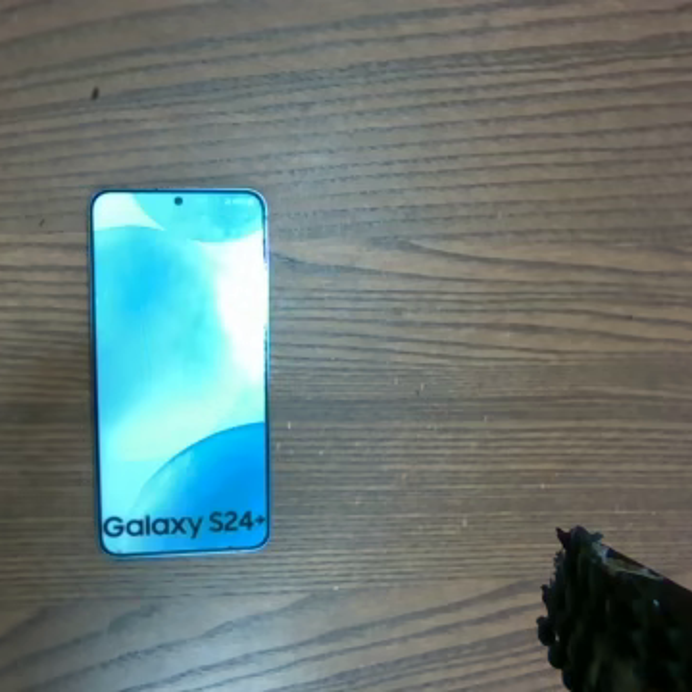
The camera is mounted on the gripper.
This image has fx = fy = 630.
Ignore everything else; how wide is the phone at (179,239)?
roughly 7.5 centimeters

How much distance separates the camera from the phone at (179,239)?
roughly 26.6 centimeters

